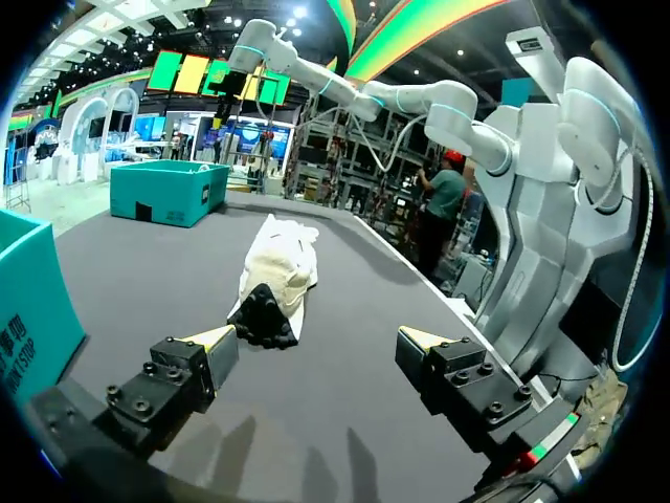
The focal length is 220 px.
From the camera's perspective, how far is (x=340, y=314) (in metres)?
0.336

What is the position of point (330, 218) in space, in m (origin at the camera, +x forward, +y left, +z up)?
(0.942, -0.011, 0.138)

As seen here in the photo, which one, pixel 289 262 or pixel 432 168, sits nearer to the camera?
pixel 289 262

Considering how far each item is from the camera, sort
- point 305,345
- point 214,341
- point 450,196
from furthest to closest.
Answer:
point 450,196 > point 305,345 > point 214,341

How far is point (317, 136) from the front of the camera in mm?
2265

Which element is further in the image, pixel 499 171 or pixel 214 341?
pixel 499 171

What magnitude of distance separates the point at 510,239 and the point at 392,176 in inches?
90.13

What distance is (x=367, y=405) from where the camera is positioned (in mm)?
190

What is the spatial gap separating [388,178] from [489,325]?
7.897 ft

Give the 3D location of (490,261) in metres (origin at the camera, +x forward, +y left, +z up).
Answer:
(1.152, -1.052, -0.068)

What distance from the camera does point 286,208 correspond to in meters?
0.927

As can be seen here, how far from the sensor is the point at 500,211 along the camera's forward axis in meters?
0.529

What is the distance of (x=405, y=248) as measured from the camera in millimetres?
3079

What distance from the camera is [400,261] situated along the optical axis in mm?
652

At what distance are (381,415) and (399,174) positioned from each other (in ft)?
9.246

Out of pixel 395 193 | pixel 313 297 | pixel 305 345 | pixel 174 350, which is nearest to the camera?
pixel 174 350

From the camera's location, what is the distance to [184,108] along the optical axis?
4328 mm

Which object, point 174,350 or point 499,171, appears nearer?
point 174,350

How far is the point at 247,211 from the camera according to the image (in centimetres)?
74.2

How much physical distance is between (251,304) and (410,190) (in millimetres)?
2971

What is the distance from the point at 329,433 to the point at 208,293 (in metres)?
0.249

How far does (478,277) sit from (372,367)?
1.089 m

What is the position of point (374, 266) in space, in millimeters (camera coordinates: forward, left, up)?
(561, -119, -40)
